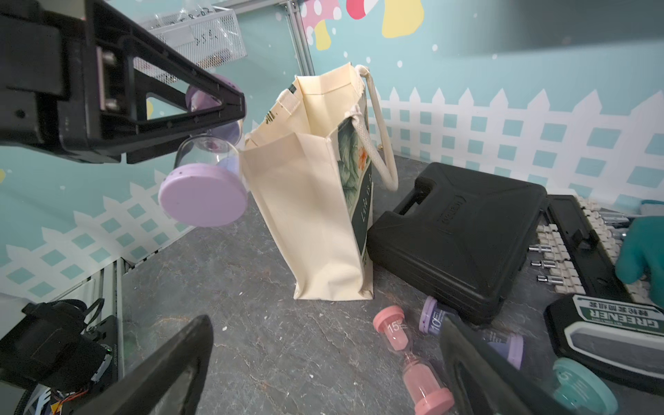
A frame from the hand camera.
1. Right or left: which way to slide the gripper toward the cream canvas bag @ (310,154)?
left
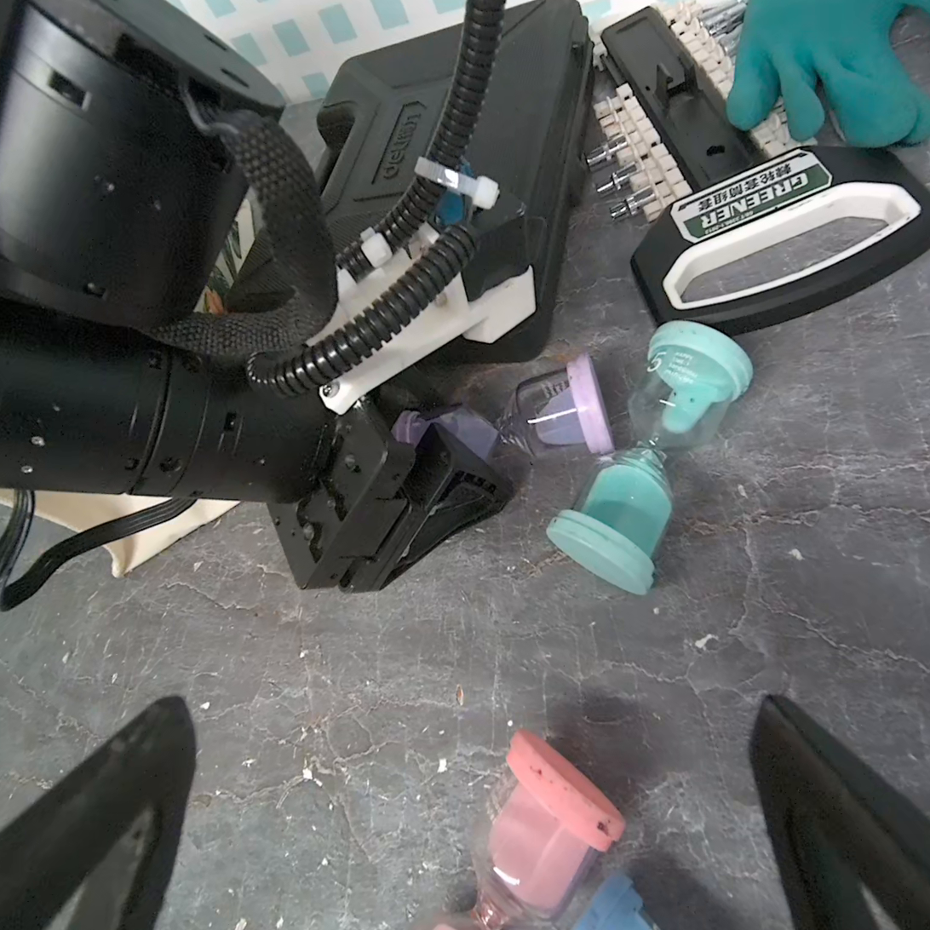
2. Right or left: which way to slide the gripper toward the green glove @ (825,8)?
right
